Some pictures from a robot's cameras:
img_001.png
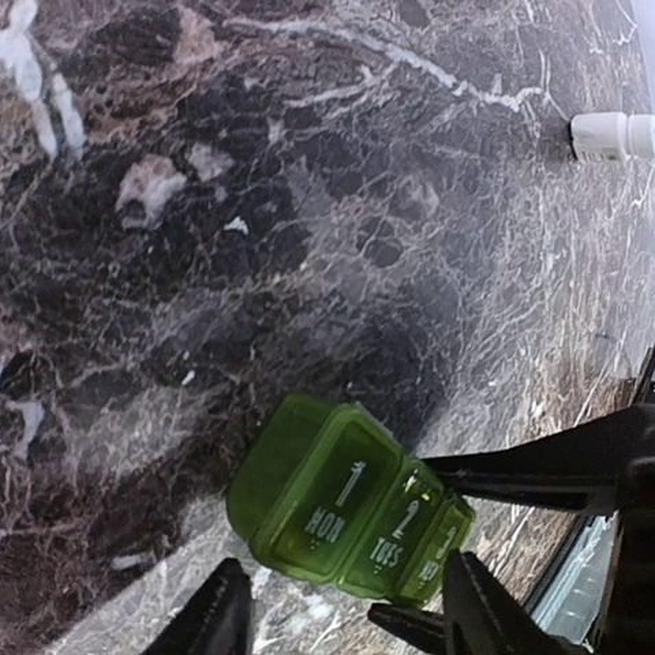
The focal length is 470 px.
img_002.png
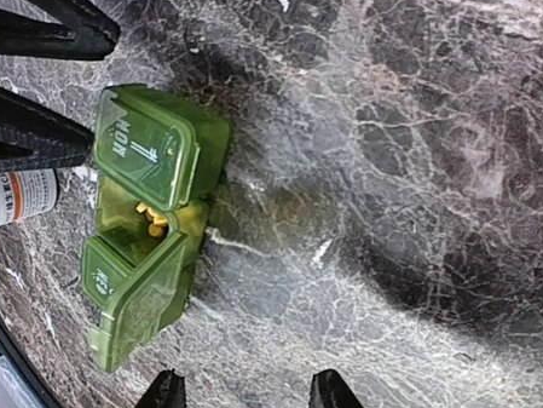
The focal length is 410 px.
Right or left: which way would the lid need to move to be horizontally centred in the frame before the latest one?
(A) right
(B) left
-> (B) left
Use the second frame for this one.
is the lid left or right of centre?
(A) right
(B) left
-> (B) left
